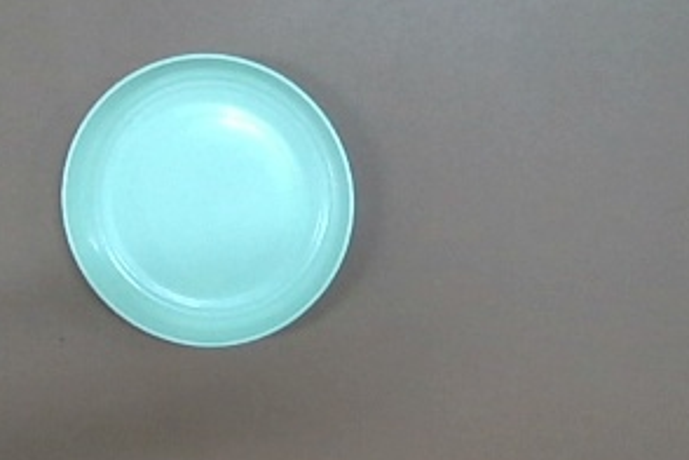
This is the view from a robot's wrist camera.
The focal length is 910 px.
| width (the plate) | 19.7 cm |
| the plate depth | 62.0 cm |
